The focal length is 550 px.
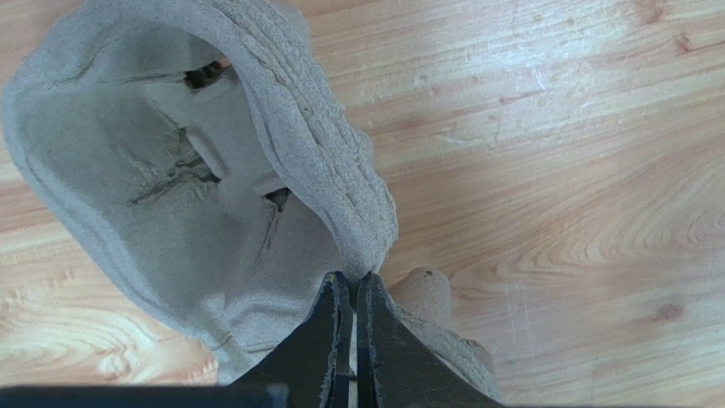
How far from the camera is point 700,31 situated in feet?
0.725

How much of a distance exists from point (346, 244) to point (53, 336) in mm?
179

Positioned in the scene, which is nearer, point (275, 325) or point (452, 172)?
point (275, 325)

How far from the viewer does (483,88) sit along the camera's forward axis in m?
0.219

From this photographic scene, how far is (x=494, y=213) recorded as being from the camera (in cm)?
24.5

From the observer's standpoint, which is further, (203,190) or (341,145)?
(203,190)

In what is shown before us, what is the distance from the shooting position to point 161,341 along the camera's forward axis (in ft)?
0.822

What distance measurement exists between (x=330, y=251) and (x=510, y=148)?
0.113 meters

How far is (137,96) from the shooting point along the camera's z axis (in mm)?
173

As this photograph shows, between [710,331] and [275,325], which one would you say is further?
[710,331]

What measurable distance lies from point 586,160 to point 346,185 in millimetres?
147

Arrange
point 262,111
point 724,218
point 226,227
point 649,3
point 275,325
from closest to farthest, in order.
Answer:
point 262,111 < point 275,325 < point 226,227 < point 649,3 < point 724,218

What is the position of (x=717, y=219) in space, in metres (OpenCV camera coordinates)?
(0.172, 0.007, 0.264)

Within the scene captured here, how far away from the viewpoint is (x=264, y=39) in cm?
12.9

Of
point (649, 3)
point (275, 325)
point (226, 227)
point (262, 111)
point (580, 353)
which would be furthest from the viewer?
point (580, 353)

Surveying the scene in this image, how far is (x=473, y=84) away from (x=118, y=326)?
0.615ft

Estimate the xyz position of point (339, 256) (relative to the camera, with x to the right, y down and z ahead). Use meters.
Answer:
(-0.006, 0.015, 0.149)

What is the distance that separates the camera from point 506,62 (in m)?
0.215

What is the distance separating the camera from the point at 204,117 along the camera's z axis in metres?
0.182

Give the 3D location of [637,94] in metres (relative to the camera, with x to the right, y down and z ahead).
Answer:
(0.115, -0.046, 0.229)

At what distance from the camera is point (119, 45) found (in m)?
0.150

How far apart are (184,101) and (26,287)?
0.120 metres

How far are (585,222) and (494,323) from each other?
67mm
